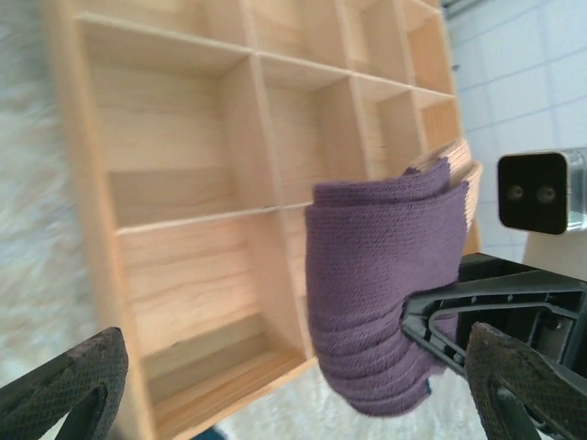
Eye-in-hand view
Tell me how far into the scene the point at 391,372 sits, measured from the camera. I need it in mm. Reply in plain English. Measured from the camera, the point at 391,372 is 136 millimetres away.
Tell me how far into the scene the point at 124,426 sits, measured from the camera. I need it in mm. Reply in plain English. Measured from the camera, the point at 124,426 is 195 millimetres away.
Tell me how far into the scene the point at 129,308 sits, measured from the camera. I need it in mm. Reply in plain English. Measured from the camera, the point at 129,308 is 218 millimetres away.
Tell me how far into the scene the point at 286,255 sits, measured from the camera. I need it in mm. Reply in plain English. Measured from the camera, the point at 286,255 is 247 millimetres away.
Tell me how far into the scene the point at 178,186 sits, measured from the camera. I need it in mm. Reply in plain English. Measured from the camera, the point at 178,186 is 248 millimetres away.
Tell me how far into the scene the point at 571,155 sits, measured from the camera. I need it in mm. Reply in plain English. Measured from the camera, the point at 571,155 is 168 millimetres away.
